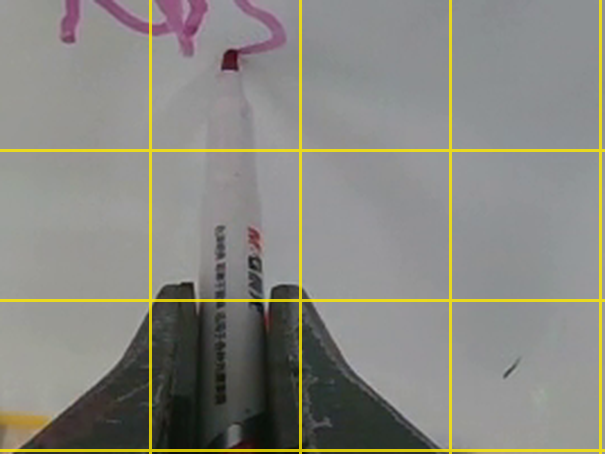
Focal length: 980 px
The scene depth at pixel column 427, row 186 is 212 millimeters.
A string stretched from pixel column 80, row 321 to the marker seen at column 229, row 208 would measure 119 millimeters.
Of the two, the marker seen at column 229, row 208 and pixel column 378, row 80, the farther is pixel column 378, row 80.
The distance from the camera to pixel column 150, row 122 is 199 millimeters.
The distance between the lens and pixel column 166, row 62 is 187 millimeters.
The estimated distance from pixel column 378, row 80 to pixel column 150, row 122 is 47 millimeters.
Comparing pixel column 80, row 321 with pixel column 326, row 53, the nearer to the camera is pixel column 326, row 53.
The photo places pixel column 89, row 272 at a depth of 239 millimeters.
